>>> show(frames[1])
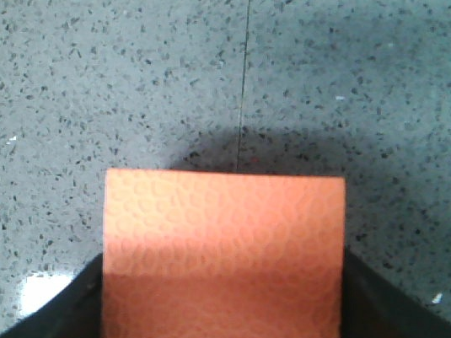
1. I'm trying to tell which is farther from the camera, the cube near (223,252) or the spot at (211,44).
The spot at (211,44), I'd say.
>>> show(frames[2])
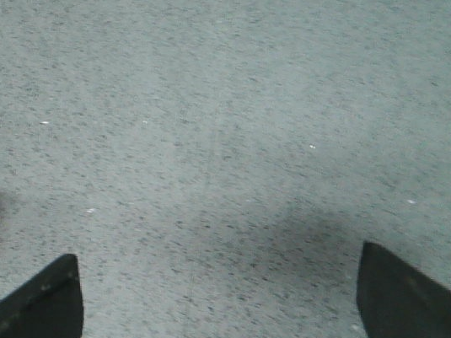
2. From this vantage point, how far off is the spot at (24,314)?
The camera is 83 millimetres from the spot at (24,314).
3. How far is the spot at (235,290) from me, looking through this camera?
Roughly 340 millimetres.
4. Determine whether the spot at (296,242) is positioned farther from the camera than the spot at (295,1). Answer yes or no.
no
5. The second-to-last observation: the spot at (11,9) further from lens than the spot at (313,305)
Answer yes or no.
yes
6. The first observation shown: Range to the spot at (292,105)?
The camera is 168 millimetres from the spot at (292,105).
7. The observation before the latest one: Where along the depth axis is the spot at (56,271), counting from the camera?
It's roughly 168 millimetres from the lens.
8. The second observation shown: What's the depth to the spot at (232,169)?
Its depth is about 373 millimetres.
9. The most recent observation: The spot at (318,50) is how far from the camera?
The depth is 416 millimetres.
